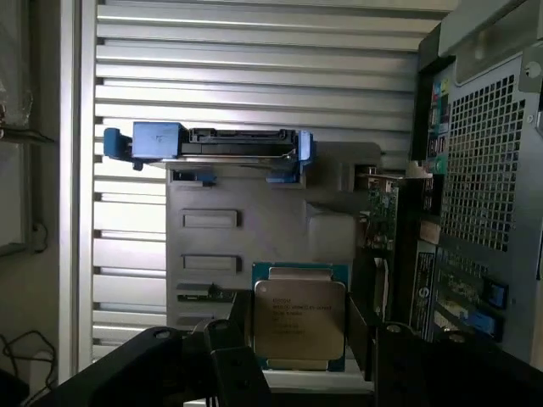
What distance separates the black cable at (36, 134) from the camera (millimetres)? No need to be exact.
554 millimeters
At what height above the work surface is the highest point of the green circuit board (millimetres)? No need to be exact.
81 millimeters
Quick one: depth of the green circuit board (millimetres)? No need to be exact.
281 millimeters
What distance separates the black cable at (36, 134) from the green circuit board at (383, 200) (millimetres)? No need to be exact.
571 millimeters
